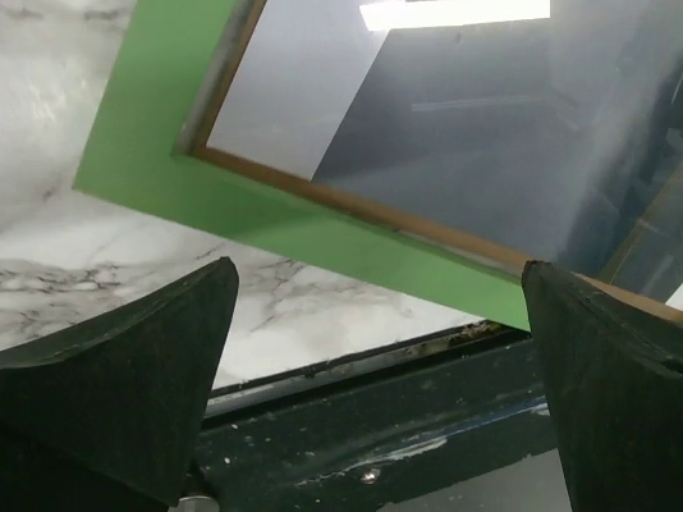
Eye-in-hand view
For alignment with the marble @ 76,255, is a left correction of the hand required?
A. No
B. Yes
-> B. Yes
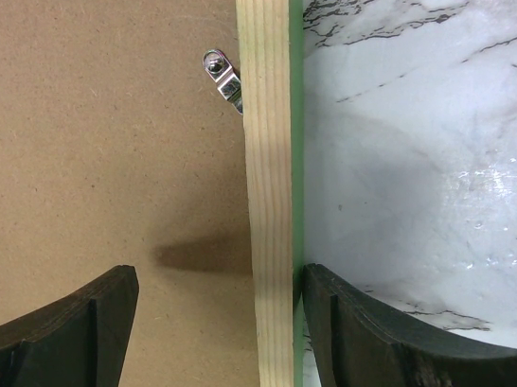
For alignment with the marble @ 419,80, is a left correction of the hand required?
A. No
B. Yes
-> A. No
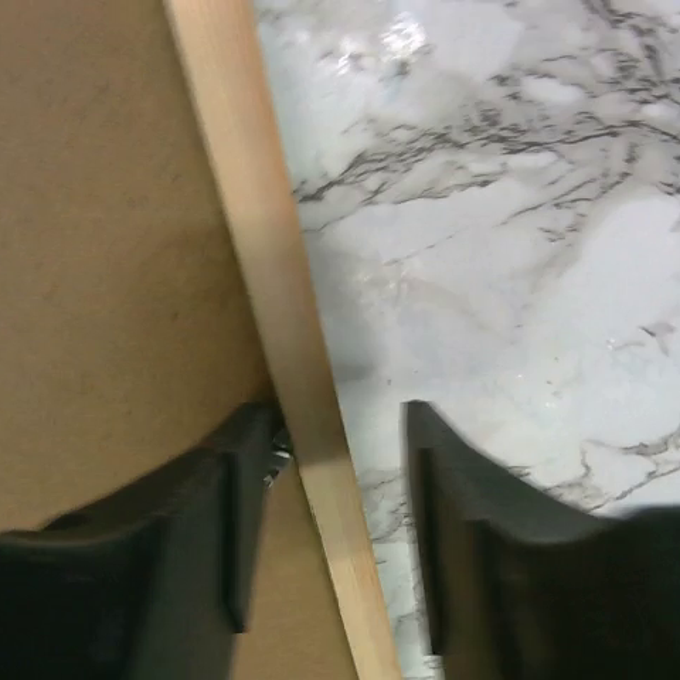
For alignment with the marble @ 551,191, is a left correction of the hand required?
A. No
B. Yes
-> A. No
